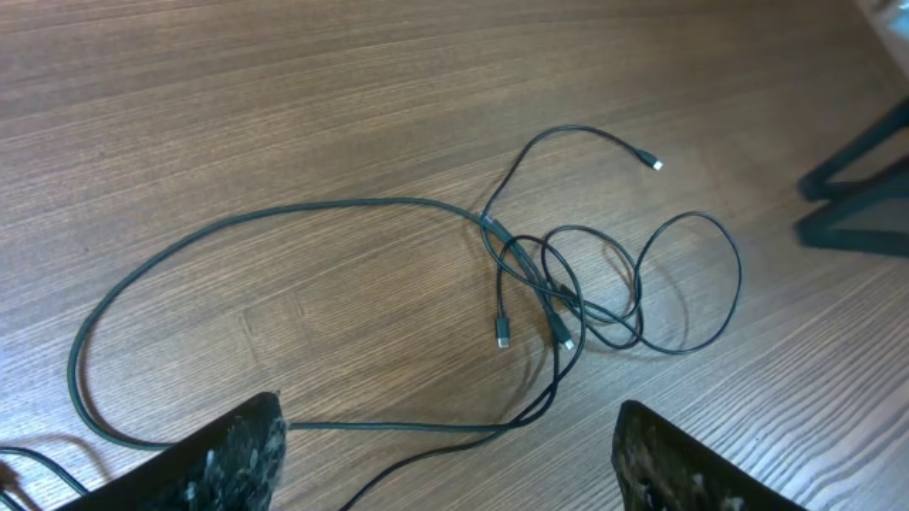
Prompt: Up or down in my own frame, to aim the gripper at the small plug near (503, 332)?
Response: down

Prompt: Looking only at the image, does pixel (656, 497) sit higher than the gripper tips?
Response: no

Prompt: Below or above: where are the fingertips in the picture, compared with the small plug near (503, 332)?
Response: below

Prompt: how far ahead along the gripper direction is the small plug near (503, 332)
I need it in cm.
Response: 23.1 cm

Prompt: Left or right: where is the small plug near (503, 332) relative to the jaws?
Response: right

